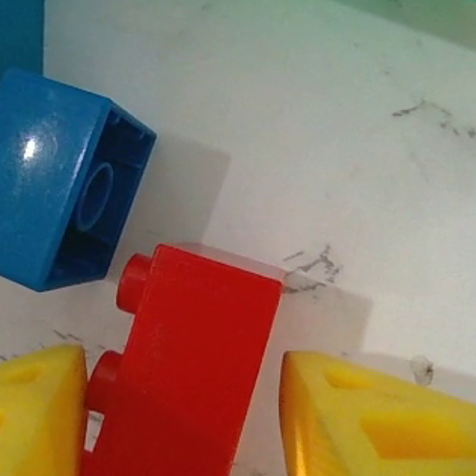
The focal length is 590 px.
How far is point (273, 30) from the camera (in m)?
0.120
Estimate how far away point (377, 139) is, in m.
0.113
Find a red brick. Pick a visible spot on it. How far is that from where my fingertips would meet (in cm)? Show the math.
Where the fingertips would meet: pixel (185, 379), depth: about 9.3 cm
Red brick: pixel (190, 387), depth: about 8.9 cm
Ahead = object depth - fingertip depth = 8.9 - 9.3 = -0.4 cm
Right of the fingertips: about 0.1 cm
Down from the fingertips: about 0.0 cm
Straight-line distance = sqrt(ahead^2 + right^2 + down^2) = sqrt((-0.4)^2 + 0.1^2 + 0.0^2) = 0.4 cm
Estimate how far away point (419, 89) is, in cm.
11.3
